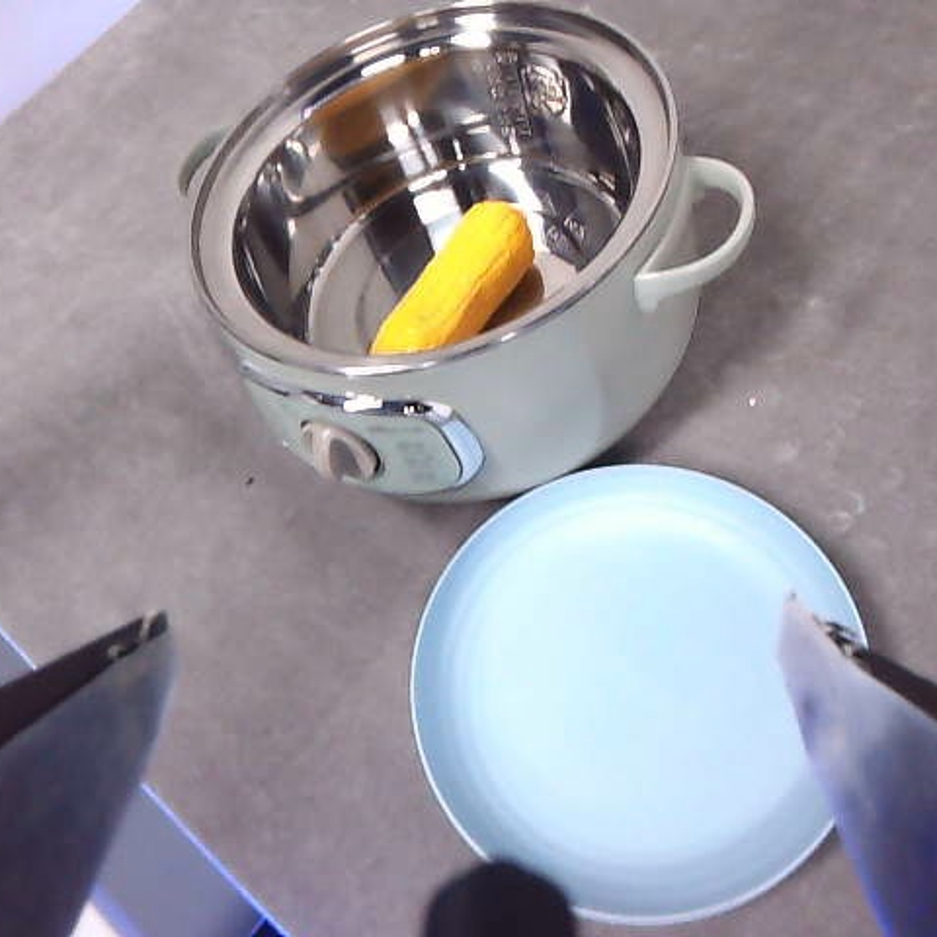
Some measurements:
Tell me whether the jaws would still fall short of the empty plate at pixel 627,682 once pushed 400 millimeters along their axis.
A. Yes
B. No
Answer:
B
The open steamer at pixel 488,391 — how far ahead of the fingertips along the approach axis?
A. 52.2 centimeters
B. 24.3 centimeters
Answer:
B
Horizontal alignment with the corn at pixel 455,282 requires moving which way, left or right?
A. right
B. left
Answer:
B
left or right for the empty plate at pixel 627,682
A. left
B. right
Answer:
B
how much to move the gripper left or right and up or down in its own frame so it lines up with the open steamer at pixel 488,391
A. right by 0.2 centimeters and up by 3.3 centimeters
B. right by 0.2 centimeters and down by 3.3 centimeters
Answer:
B
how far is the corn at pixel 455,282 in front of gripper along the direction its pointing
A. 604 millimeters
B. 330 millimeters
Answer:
B
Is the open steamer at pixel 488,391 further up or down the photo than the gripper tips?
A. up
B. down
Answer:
A
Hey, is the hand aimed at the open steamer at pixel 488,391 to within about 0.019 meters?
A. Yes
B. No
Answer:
B
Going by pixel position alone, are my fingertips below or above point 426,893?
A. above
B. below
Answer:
A
